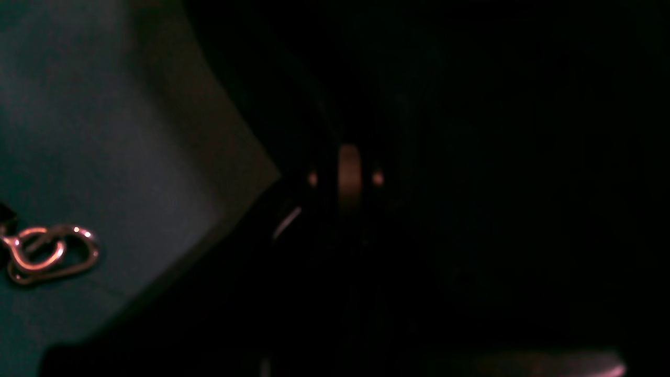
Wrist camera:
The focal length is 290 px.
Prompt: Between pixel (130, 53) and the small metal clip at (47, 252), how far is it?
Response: ~8.5 centimetres

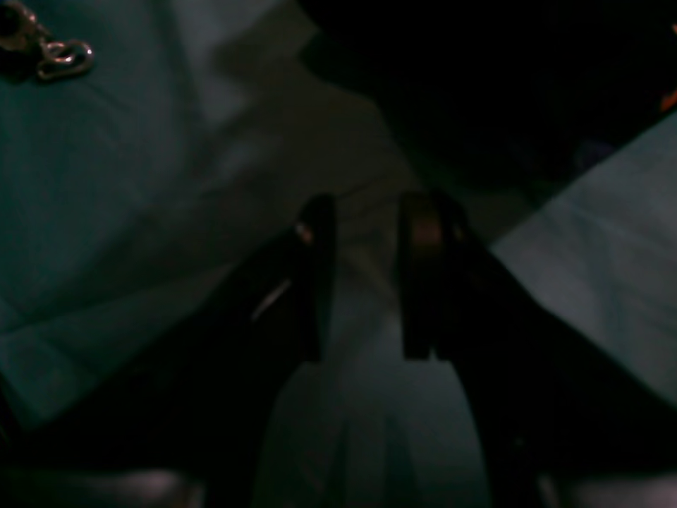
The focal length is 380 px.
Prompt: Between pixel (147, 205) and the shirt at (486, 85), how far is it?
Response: ~21.1 centimetres

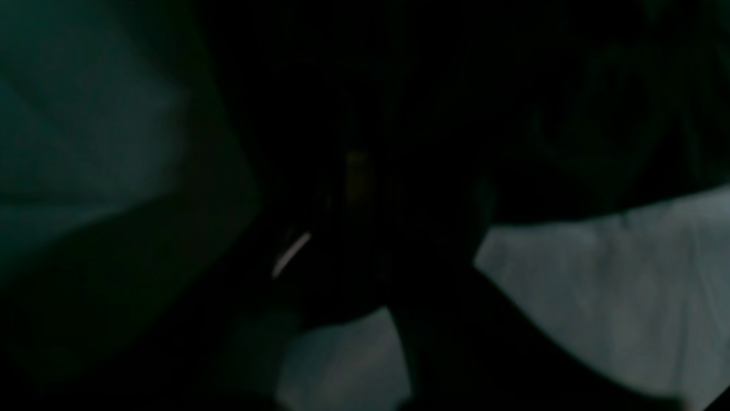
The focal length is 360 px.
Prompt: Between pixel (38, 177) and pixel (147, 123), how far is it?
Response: ~2.7 centimetres

